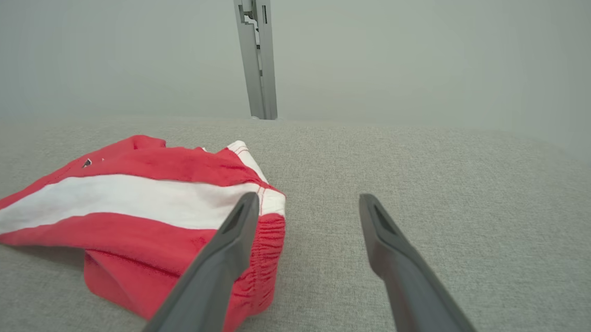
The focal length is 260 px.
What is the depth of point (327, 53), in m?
0.591
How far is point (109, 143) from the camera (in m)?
0.333
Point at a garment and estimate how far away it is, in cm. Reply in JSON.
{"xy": [135, 205], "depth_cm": 16.1}
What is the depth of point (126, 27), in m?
0.597
